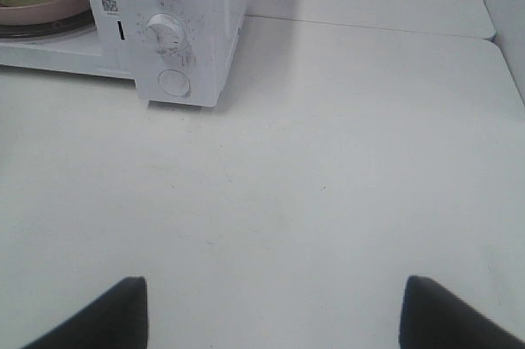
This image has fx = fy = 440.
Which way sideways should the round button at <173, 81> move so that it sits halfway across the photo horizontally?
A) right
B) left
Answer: A) right
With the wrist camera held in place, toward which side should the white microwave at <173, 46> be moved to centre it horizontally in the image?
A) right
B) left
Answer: A) right
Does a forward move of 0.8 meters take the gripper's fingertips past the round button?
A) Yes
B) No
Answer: A) Yes
